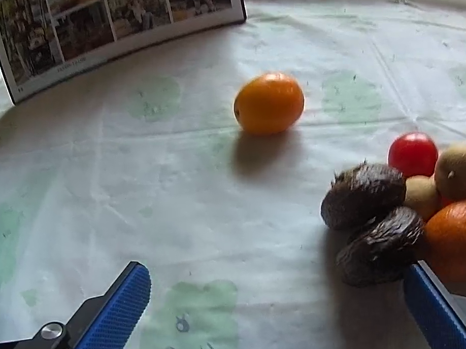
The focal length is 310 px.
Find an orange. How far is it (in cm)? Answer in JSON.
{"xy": [267, 104], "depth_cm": 18.0}
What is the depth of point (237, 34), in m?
0.300
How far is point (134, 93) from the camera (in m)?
0.244
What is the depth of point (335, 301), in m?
0.130
